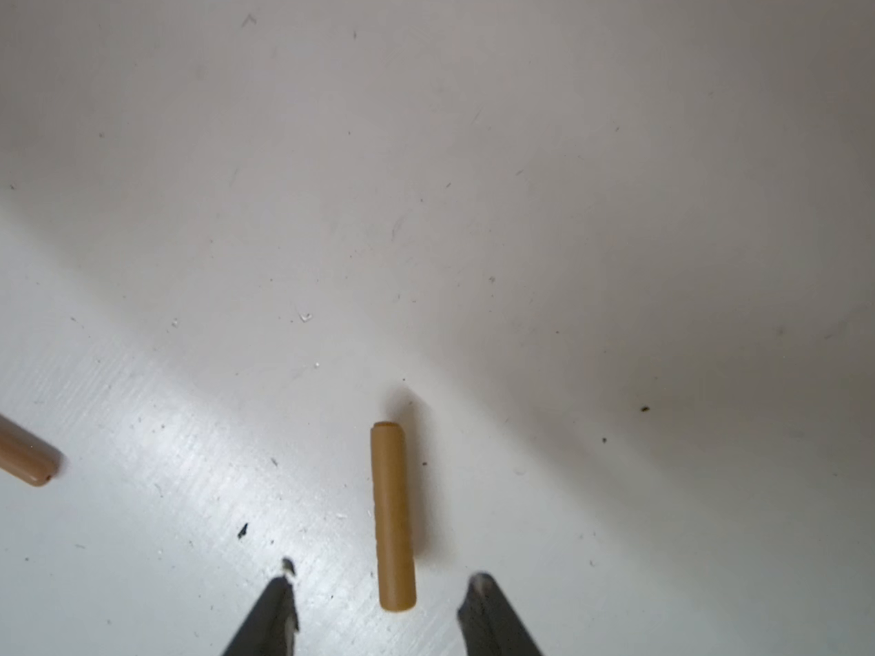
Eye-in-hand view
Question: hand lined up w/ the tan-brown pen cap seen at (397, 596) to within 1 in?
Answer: No.

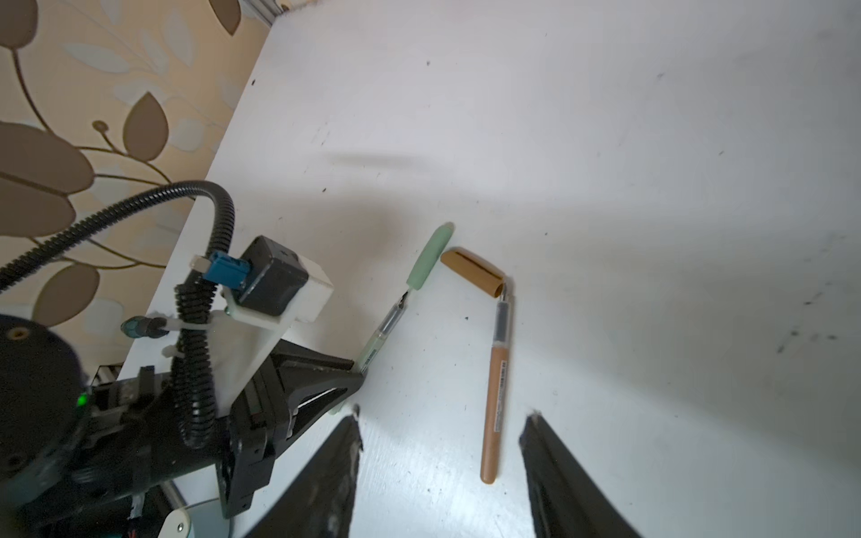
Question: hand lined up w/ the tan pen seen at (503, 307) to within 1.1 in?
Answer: No.

